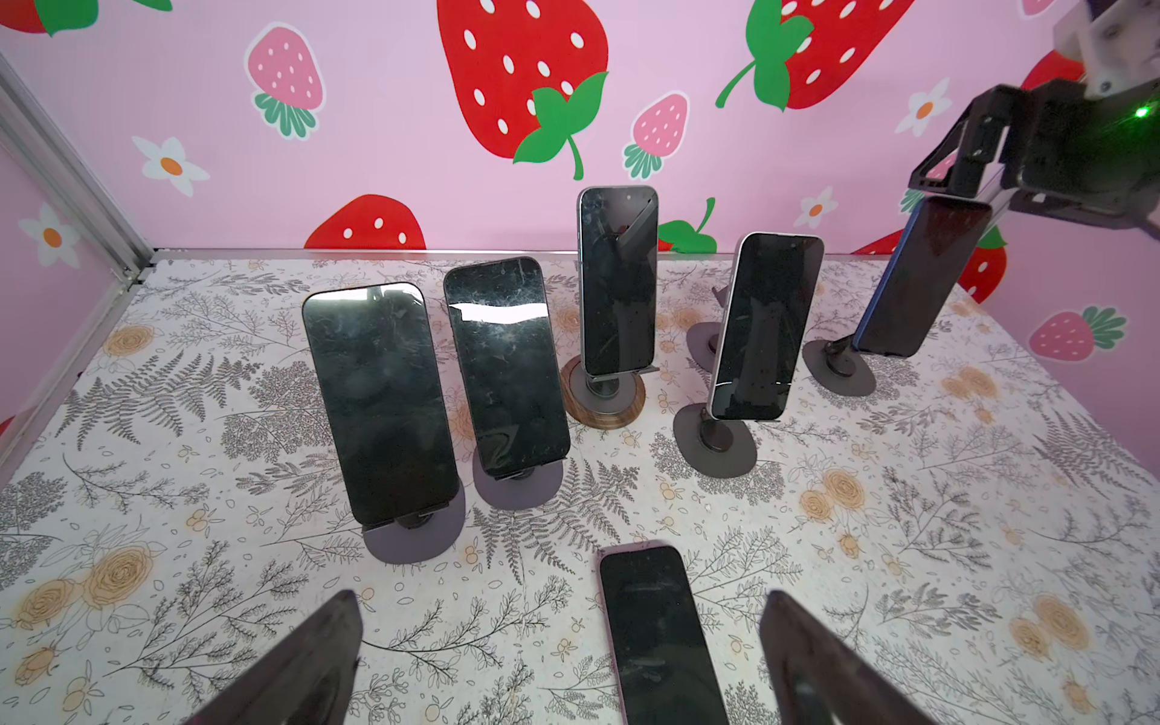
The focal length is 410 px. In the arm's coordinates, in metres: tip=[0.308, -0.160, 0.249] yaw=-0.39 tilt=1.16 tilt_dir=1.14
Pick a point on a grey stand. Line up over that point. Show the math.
Grey stand: pixel (719, 449)
Going straight down, the gripper lands at: (526, 698)
Gap right in the image: about 0.182 m
Gap up in the image: about 0.185 m
Image right, in the arm's axes = (cos(yaw), sin(yaw)) = (cos(-0.39), sin(-0.39)) = (0.925, -0.380)
Image up, in the arm's axes = (-sin(yaw), cos(yaw)) = (0.380, 0.925)
Move = gap right * image right + gap up * image up = 0.182 * (0.925, -0.380) + 0.185 * (0.380, 0.925) = (0.239, 0.102) m
Goal = tip + move = (0.308, -0.160) + (0.239, 0.102) = (0.547, -0.058) m
Distance to move = sqrt(0.239^2 + 0.102^2) = 0.260 m
Lined up before moving (within 0.02 m)? 0.260 >= 0.02, so no
